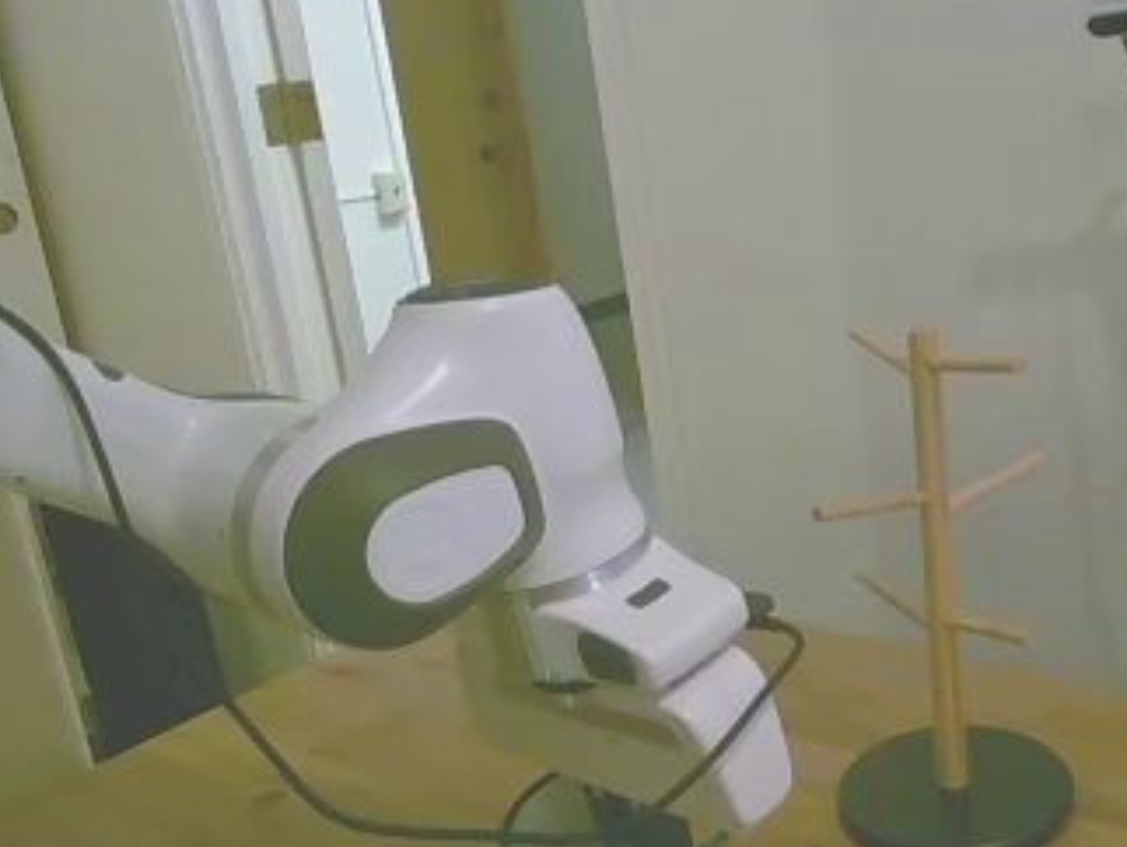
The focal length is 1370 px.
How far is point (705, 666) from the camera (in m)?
0.59
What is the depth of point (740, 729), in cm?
58.6
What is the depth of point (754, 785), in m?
0.59
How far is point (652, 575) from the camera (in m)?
0.61
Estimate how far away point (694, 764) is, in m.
0.60
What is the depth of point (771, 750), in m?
0.60
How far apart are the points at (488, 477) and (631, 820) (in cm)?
21.9
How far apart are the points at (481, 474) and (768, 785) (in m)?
0.19
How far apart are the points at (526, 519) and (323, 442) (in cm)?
8.6
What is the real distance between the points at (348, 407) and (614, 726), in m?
0.20
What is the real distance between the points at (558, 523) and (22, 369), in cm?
21.9
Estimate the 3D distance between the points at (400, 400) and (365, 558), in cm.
6.7
